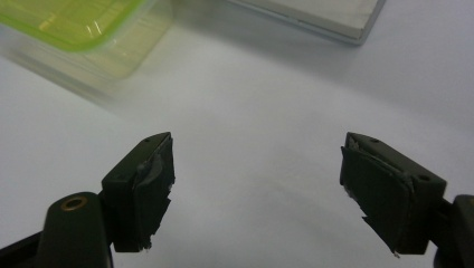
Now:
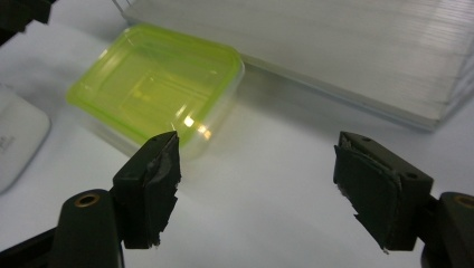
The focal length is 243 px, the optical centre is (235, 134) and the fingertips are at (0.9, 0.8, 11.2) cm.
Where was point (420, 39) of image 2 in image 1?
out of view
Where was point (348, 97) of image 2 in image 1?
[283, 15]
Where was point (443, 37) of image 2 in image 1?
out of view
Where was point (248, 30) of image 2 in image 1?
out of view
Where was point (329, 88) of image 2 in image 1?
[264, 6]
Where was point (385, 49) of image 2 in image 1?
out of view
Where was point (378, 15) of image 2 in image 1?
out of view
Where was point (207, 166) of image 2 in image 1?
[137, 85]
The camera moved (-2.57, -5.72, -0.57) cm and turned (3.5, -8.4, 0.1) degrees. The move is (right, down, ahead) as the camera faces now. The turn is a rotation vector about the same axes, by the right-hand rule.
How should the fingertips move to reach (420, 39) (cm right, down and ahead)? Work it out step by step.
Match in image 1: out of view, so can't triangulate
Estimated depth ≈ 20.8 cm
Right of the camera ≈ 16.0 cm
Down from the camera ≈ -8.2 cm
From the fingertips = (right, down, depth) - fingertips = (16.0, -8.2, 20.8) - (0.9, 0.8, 11.2) = (15.1, -9.0, 9.6) cm
Is that point where the fingertips would close? no
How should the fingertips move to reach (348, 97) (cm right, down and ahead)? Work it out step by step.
Match in image 1: (283, 15)
Lens distortion: small
Corrected for the turn = (283, 15) rotated by (-3.5, 8.4, -0.1) degrees = (319, 28)
Parallax in y = 28 - 97 = -69 px
Pixels from centre = 28 - 134 = -106 px
Depth = (focal length × move down - pixels from centre × move ahead) / parallax = (243 × (-5.72) - (-106) × (-0.57)) / (-69) = (-1389.96 - 60.42) / (-69) = -1450.38 / (-69) = 21.0 cm
Right of the camera = (x - centre x) × depth / focal length = (348 - 235) × 21.0 / 243 = 9.8 cm
Down from the camera = (y - centre y) × depth / focal length = (97 - 134) × 21.0 / 243 = -3.2 cm
From the fingertips = (right, down, depth) - fingertips = (9.8, -3.2, 21.0) - (0.9, 0.8, 11.2) = (8.9, -4.0, 9.8) cm
Is that point where the fingertips would close? no
